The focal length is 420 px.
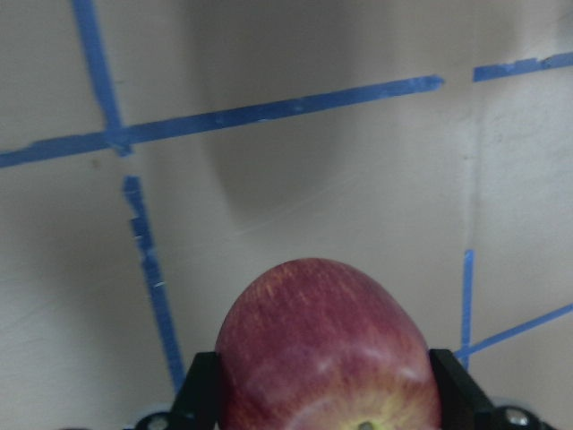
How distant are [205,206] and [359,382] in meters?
0.16

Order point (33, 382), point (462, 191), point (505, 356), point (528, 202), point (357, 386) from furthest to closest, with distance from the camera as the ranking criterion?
point (505, 356), point (528, 202), point (462, 191), point (33, 382), point (357, 386)

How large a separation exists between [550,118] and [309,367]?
311mm

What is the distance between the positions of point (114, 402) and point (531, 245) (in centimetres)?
35.3

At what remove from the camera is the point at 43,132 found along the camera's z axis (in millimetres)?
210

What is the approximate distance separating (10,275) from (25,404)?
8.5cm

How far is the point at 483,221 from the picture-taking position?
335 millimetres

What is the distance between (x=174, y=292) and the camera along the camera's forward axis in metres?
0.26

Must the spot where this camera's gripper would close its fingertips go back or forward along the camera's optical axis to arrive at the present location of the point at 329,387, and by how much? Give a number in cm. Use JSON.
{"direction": "back", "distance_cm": 3.8}

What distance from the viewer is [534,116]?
0.32 metres

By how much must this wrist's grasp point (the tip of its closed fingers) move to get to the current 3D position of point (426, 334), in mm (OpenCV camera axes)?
(104, 42, 191)

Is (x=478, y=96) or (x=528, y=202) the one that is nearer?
(x=478, y=96)

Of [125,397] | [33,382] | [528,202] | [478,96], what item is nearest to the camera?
[33,382]

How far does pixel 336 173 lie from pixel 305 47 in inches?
3.14

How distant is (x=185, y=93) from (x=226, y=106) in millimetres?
23

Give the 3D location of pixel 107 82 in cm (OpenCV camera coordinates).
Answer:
(-9.3, -6.9, 21.3)

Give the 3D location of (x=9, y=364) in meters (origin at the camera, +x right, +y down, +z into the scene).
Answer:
(-0.161, 0.085, 0.238)

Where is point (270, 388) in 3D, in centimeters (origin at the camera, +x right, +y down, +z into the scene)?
(-0.5, 5.1, 12.4)

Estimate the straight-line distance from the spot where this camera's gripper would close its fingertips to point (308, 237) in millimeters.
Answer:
129

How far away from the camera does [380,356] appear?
127 millimetres

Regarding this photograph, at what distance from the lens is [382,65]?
0.865 feet

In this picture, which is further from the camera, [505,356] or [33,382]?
[505,356]

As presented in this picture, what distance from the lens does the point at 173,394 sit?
0.925 ft

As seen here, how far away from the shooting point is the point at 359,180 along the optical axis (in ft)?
0.93

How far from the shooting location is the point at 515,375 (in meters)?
0.41

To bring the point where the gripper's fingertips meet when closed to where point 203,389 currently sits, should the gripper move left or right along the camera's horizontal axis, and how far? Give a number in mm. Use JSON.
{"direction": "left", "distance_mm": 38}
